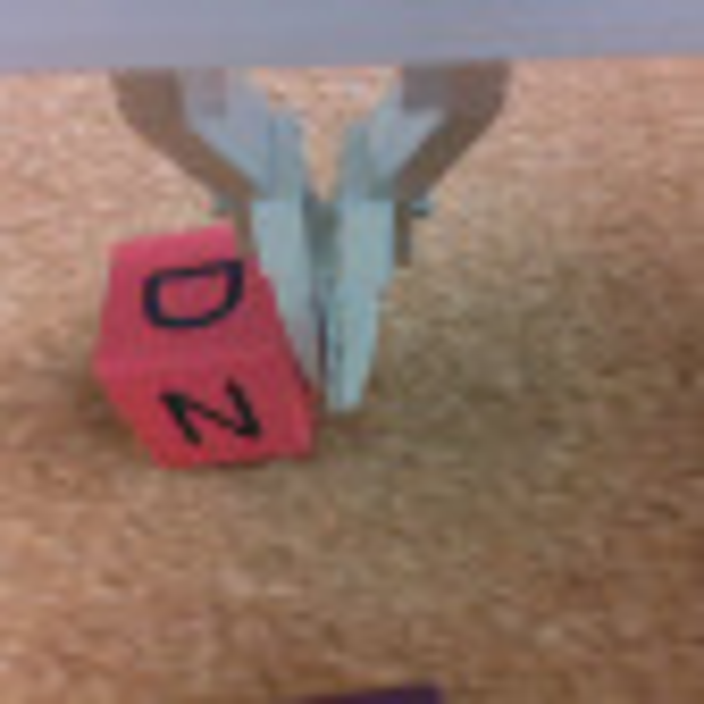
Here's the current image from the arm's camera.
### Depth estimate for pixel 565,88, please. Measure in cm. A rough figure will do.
About 27 centimetres.

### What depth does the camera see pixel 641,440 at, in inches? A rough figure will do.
8 inches from the camera.

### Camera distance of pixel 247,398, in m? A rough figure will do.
That's 0.17 metres.

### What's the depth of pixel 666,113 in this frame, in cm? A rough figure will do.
Around 26 centimetres.

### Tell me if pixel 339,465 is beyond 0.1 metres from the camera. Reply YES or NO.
YES

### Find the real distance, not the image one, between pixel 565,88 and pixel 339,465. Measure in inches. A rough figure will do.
roughly 6 inches

